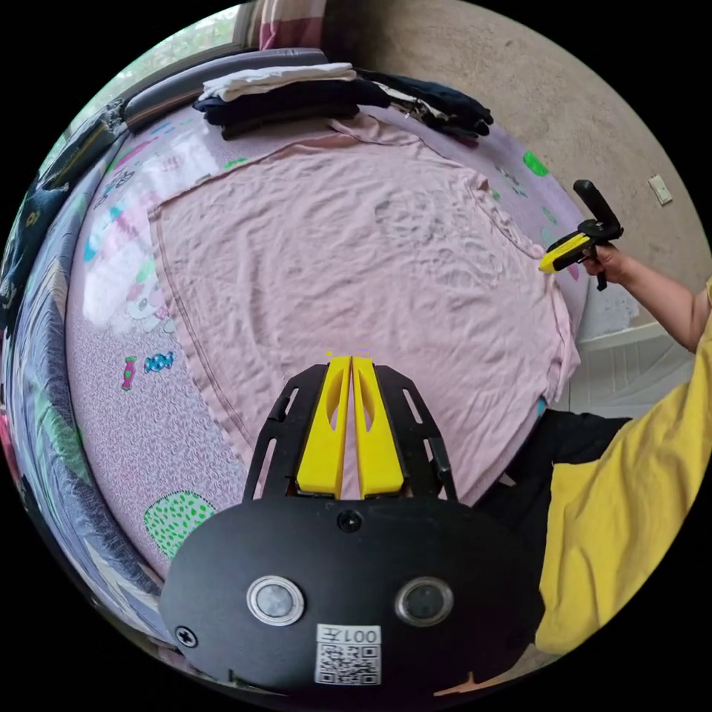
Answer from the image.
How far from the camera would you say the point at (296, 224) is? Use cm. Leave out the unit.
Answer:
19
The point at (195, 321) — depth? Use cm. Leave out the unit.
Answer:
15
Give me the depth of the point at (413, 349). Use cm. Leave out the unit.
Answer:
19
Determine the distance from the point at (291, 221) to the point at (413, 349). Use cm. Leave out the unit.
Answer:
19
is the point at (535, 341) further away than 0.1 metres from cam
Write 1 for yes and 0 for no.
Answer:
1
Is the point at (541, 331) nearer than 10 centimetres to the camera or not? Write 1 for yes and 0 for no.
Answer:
0
